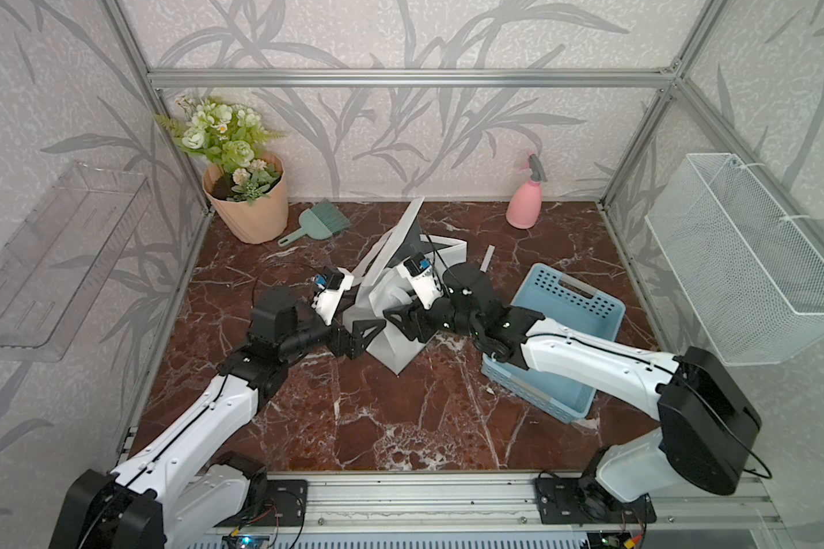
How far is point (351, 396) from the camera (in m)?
0.88
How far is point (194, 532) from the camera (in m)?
0.52
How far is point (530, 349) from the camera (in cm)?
57.7
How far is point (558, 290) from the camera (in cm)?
99.5
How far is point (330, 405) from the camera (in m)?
0.87
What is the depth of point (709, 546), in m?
0.71
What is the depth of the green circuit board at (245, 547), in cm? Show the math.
True size ≈ 7.8 cm
Edge pixels: (221, 547), (269, 547)
Size in the image = 269 - 221 = 48 px
Focal length ≈ 420 px
Distance = focal length * true size / size in the image = 420 * 7.8 / 48 = 68.2 cm
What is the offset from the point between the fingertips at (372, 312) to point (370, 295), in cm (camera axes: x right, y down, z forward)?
-0.2, -3.4, -2.5
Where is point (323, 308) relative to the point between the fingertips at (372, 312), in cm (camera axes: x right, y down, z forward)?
-7.9, -2.0, -7.7
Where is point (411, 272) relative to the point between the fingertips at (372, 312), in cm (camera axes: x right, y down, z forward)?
6.9, -7.9, -6.3
